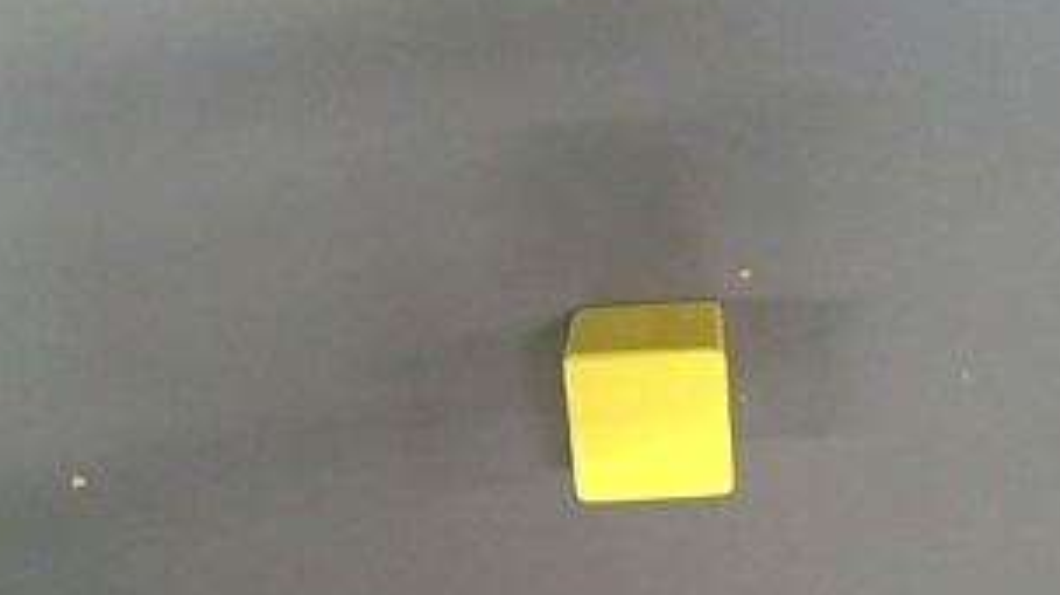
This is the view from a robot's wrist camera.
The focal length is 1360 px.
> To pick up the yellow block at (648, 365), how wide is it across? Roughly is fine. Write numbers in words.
fifty-one millimetres
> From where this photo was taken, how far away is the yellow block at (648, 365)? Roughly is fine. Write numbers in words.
four hundred sixteen millimetres
